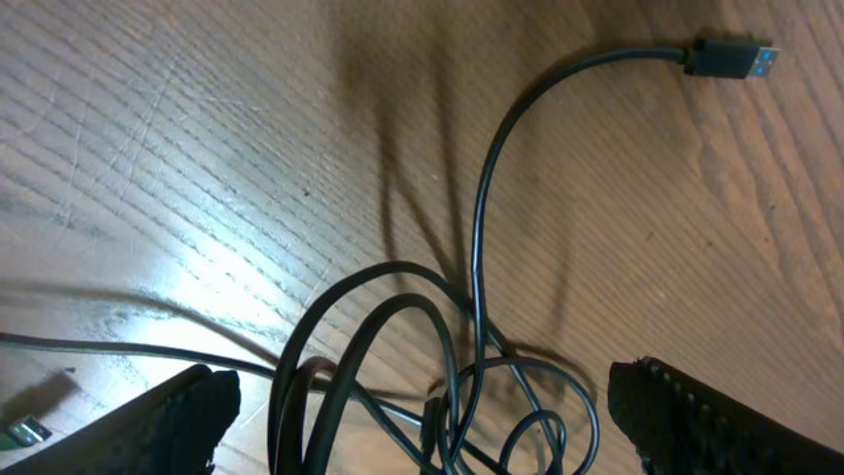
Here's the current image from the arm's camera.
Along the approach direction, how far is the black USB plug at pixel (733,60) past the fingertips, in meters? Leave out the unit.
0.131
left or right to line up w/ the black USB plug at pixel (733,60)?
right
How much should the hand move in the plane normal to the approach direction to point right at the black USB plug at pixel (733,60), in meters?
right 0.136 and up 0.061
